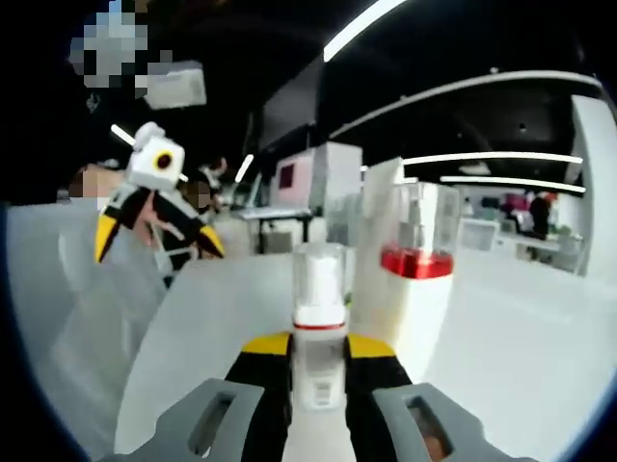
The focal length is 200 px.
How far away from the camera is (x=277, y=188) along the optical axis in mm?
995

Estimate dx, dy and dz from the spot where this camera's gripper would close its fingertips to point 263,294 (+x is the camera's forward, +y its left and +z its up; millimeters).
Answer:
(214, 111, -37)

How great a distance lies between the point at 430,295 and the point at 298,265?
72 mm

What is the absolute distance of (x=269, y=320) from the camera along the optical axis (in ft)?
0.831

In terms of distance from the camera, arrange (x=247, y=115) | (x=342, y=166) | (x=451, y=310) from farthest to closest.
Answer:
1. (x=342, y=166)
2. (x=247, y=115)
3. (x=451, y=310)

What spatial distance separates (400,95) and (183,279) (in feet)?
11.728

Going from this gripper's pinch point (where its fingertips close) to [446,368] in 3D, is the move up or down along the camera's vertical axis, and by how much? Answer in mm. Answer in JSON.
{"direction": "down", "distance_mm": 76}

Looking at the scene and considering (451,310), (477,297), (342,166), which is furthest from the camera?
(342,166)

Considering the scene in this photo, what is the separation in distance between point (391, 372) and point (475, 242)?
1.869 m

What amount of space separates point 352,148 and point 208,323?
16.871 feet

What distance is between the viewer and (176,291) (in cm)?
30.8

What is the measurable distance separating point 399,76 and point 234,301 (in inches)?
126.32

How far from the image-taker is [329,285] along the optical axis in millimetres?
101

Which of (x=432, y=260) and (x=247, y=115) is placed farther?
(x=247, y=115)

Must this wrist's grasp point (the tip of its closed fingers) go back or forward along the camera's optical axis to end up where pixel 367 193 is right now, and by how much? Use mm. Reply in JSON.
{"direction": "forward", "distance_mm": 37}

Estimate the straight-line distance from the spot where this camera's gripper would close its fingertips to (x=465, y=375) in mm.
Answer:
155

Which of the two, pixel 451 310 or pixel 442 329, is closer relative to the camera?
pixel 442 329

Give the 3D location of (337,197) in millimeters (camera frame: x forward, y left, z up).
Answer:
(4593, -393, 992)

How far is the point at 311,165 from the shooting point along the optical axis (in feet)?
2.467

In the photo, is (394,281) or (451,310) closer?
(394,281)

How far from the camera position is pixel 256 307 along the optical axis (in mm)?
290

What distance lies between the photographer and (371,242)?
14.8 cm

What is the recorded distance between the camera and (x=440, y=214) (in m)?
0.097

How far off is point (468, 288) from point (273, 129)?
99.7 centimetres

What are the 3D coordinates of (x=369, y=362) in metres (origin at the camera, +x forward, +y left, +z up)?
(0.080, -0.022, -0.056)

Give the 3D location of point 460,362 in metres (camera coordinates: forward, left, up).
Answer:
(0.154, -0.151, -0.131)

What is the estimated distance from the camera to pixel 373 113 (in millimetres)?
3121
